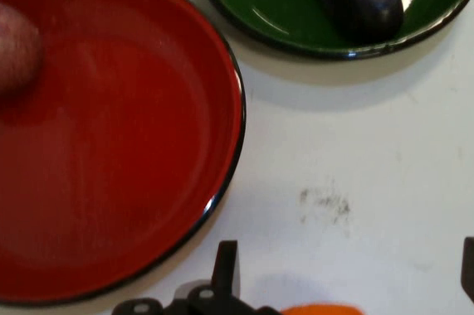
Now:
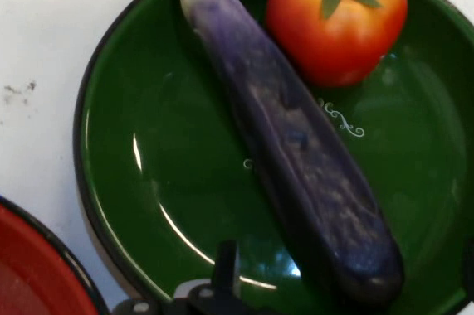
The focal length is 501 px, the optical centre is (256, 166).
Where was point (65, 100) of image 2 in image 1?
out of view
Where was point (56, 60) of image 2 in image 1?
out of view
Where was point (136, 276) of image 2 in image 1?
[236, 21]
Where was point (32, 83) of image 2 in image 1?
out of view
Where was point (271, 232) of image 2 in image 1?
[317, 14]
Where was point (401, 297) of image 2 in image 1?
[402, 34]
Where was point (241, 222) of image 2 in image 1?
[297, 9]
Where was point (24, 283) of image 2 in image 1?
[168, 37]
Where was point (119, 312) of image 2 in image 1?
on the gripper
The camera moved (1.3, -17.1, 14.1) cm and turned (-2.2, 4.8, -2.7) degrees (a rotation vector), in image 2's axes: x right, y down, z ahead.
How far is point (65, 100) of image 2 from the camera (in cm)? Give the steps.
Same point in image 1: out of view, so can't triangulate
Depth by eye ≈ 28.3 cm
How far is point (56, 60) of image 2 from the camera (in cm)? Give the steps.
Same point in image 1: out of view, so can't triangulate
Depth by eye ≈ 29.2 cm
